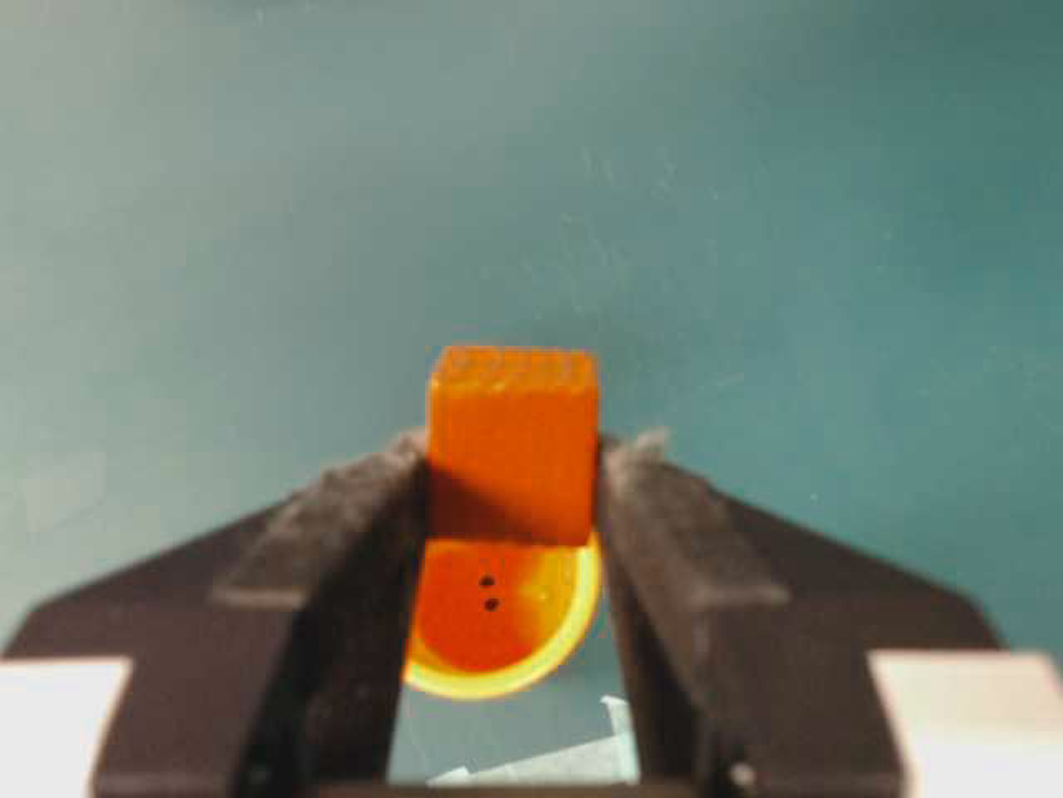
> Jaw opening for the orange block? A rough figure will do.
Approximately 0.02 m
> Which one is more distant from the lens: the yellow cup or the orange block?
The yellow cup
